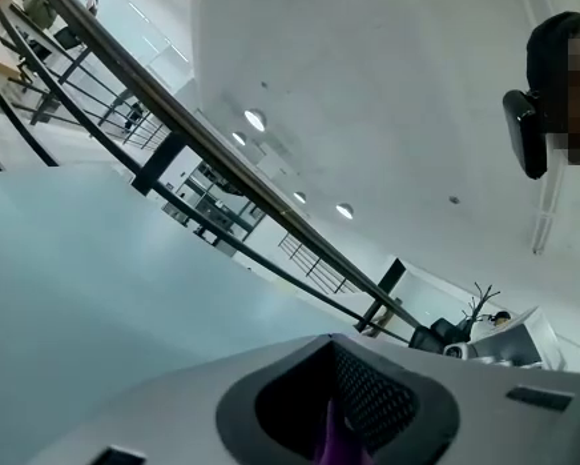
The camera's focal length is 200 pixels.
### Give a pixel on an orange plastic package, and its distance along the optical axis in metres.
not in view

### Please tell me the depth of pixel x=490, y=155 as seen from the camera. Round it.
1.9 m

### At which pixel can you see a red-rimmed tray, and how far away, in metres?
red-rimmed tray not found

### I need the actual distance from the black railing near x=177, y=144 to pixel x=365, y=133, not the on-screen one. Round it.
3.6 m

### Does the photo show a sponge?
no

